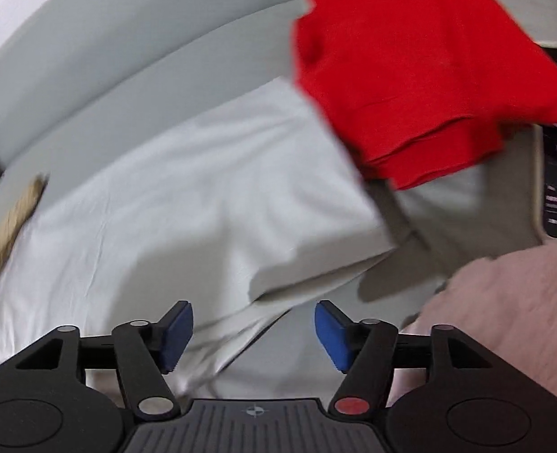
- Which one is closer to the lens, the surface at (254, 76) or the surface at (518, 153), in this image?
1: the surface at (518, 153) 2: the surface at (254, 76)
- 1
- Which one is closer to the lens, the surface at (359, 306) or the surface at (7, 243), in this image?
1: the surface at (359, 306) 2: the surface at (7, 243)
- 1
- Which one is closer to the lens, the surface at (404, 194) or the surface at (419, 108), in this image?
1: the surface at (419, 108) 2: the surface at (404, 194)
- 1
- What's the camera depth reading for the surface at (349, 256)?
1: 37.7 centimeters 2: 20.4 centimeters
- 2
